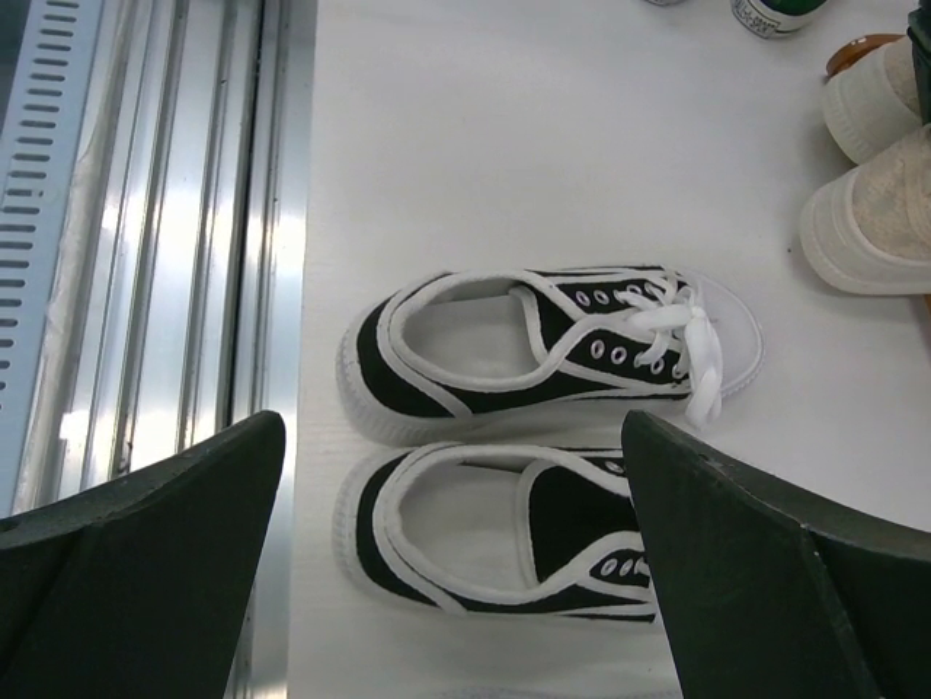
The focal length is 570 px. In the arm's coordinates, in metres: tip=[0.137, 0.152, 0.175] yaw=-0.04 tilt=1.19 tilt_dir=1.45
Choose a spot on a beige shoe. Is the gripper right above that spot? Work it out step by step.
Beige shoe: at (867, 219)
Where the gripper would land: (410, 468)
Error right in the image: about 0.264 m
Error up in the image: about 0.152 m
Image right, in the arm's axes = (cos(yaw), sin(yaw)) = (cos(-0.04), sin(-0.04)) = (0.999, -0.040)
Image up, in the arm's axes = (-sin(yaw), cos(yaw)) = (0.040, 0.999)
Move = error right * image right + error up * image up = 0.264 * (0.999, -0.040) + 0.152 * (0.040, 0.999) = (0.270, 0.141) m
New position = tip + move = (0.137, 0.152) + (0.270, 0.141) = (0.407, 0.293) m
Length of the move = sqrt(0.270^2 + 0.141^2) = 0.305 m
Lined up (within 0.02 m)? 0.305 >= 0.02, so no
